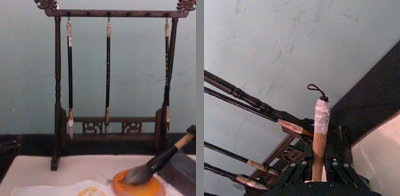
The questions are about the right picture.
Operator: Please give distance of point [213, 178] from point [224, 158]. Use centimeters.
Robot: approx 21 cm
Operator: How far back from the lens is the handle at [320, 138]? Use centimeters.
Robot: I'd estimate 14 cm.
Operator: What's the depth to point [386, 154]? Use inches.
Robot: It's about 8 in away.
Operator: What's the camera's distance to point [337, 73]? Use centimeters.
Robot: 36 cm.
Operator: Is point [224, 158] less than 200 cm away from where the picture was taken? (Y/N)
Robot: Y
